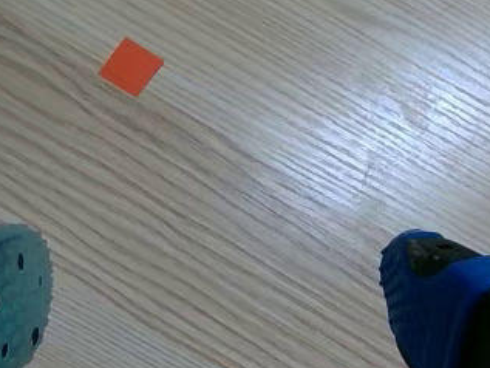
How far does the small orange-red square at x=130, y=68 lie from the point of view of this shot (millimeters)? 254 millimeters
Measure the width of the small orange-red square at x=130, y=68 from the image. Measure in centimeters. 1.9 centimeters
